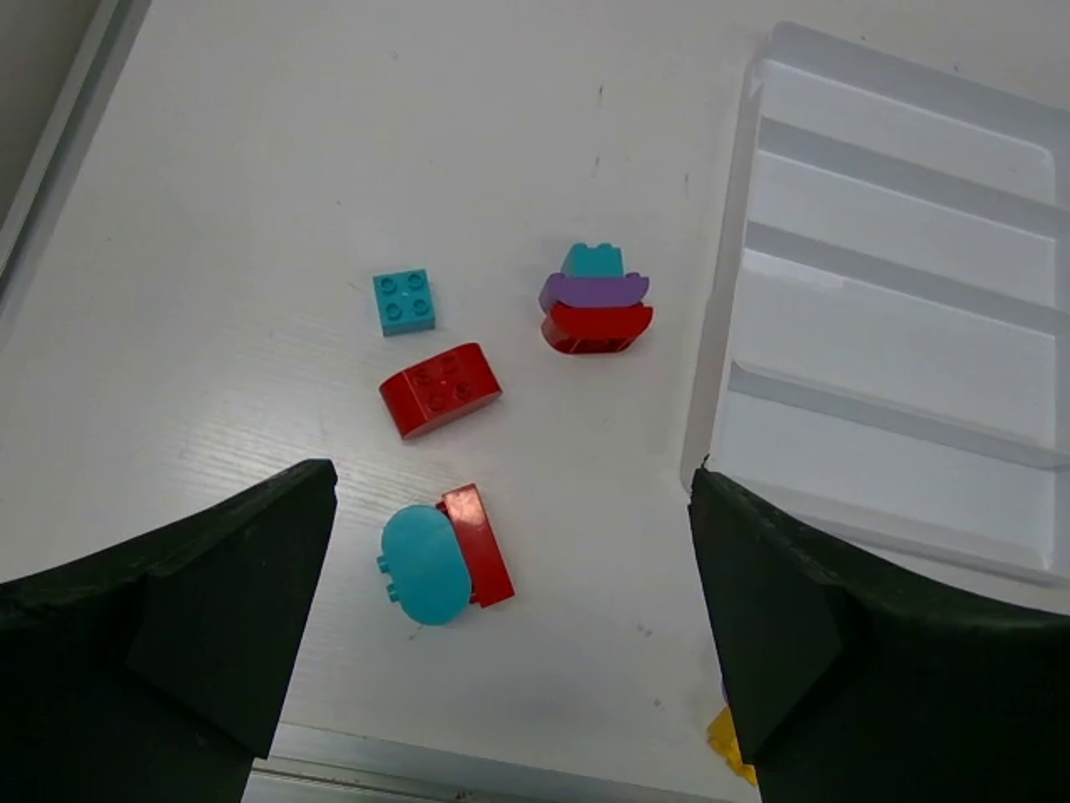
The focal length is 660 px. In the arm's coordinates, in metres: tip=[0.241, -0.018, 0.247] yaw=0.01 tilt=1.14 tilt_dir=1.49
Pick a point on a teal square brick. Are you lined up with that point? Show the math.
Teal square brick: pixel (403, 301)
Spot straight below the gripper: (454, 534)
Error right in the picture: about -0.033 m
Error up in the picture: about 0.132 m
Picture right, in the arm's axes = (cos(yaw), sin(yaw)) = (cos(0.01), sin(0.01)) = (1.000, 0.010)
Picture up, in the arm's axes = (-sin(yaw), cos(yaw)) = (-0.010, 1.000)
Move = error right * picture right + error up * picture up = -0.033 * (1.000, 0.010) + 0.132 * (-0.010, 1.000) = (-0.034, 0.132) m
Target = tip + move = (0.241, -0.018) + (-0.034, 0.132) = (0.207, 0.114) m
Length of the move = sqrt((-0.034)^2 + 0.132^2) = 0.136 m
Lined up (within 0.02 m)? 0.136 >= 0.02, so no
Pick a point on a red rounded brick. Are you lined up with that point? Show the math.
Red rounded brick: pixel (438, 388)
Spot straight below the gripper: (454, 534)
Error right in the picture: about -0.011 m
Error up in the picture: about 0.076 m
Picture right, in the arm's axes = (cos(yaw), sin(yaw)) = (cos(0.01), sin(0.01)) = (1.000, 0.010)
Picture up, in the arm's axes = (-sin(yaw), cos(yaw)) = (-0.010, 1.000)
Move = error right * picture right + error up * picture up = -0.011 * (1.000, 0.010) + 0.076 * (-0.010, 1.000) = (-0.012, 0.076) m
Target = tip + move = (0.241, -0.018) + (-0.012, 0.076) = (0.229, 0.058) m
Length of the move = sqrt((-0.012)^2 + 0.076^2) = 0.077 m
Lined up (within 0.02 m)? 0.077 >= 0.02, so no
